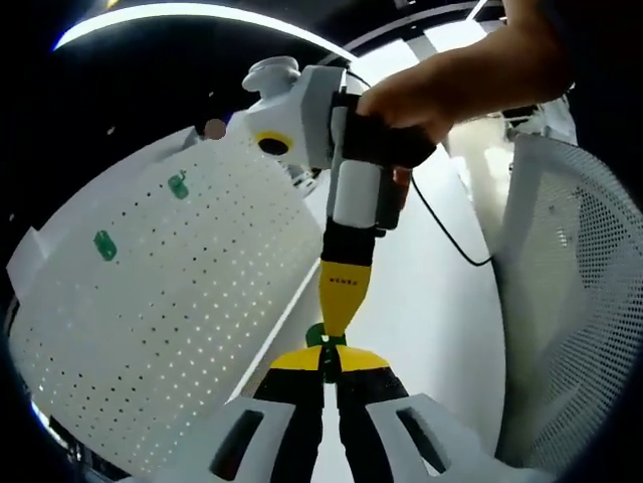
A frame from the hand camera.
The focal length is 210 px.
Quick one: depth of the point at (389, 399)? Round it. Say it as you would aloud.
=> Five centimetres.
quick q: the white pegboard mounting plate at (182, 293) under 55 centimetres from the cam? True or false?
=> True.
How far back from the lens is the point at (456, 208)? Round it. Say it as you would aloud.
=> Thirty-eight centimetres.
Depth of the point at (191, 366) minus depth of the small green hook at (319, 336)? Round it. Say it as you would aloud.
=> Twelve centimetres.
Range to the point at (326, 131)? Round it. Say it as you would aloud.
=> Twelve centimetres.
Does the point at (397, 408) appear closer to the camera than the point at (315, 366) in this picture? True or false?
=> True.
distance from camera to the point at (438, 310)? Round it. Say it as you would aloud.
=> Twenty-four centimetres.
